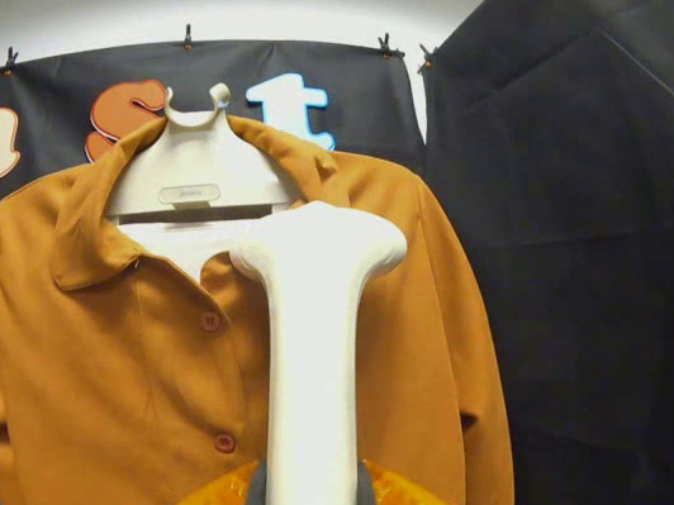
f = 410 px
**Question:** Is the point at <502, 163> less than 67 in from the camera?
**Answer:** yes

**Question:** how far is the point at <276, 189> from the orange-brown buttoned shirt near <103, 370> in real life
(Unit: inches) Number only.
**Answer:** 8.4

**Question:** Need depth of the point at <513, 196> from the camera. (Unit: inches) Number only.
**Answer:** 32.2

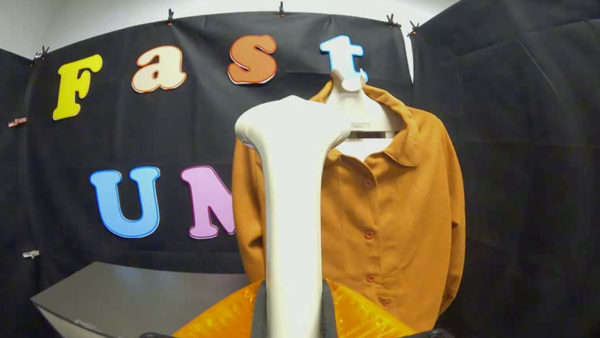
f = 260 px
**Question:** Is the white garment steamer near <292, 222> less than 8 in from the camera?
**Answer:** yes

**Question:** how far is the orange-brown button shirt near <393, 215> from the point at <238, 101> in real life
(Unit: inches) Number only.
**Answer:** 31.1

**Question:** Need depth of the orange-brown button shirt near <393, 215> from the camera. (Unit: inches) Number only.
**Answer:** 17.2

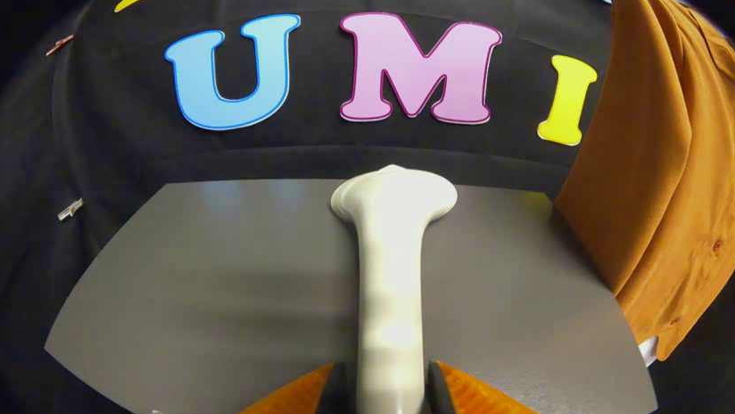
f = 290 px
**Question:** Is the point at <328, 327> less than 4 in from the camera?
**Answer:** no

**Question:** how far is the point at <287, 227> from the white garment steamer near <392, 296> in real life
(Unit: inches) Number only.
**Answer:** 6.1

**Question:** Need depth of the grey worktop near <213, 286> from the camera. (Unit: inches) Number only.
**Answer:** 8.5

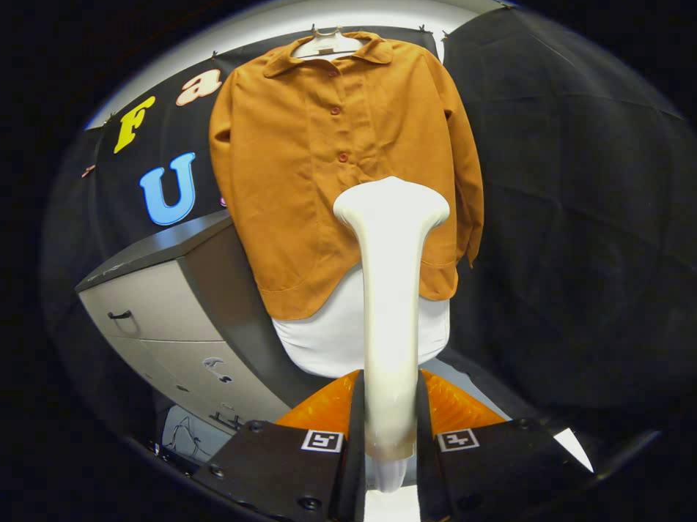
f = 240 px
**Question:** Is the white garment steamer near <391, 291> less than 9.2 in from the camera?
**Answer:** yes

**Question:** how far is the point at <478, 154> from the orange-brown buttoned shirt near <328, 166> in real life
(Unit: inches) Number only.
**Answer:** 27.5

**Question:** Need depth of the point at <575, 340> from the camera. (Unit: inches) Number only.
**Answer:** 17.1

